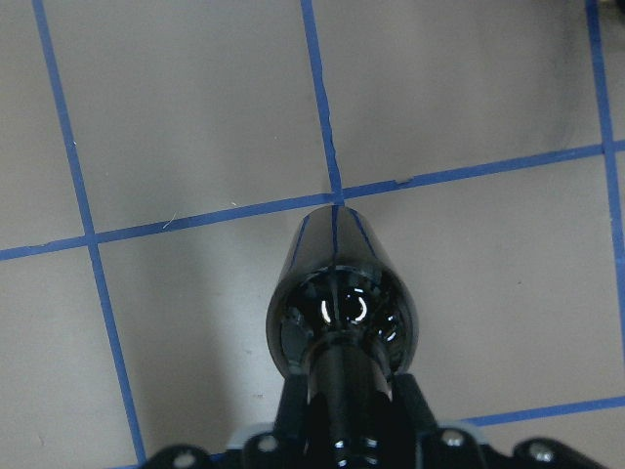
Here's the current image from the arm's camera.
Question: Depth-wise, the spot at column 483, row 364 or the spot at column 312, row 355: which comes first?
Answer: spot at column 312, row 355

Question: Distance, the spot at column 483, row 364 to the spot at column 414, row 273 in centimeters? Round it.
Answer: 11

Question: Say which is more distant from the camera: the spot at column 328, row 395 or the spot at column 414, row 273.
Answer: spot at column 414, row 273

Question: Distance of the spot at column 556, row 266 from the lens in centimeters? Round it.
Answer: 41

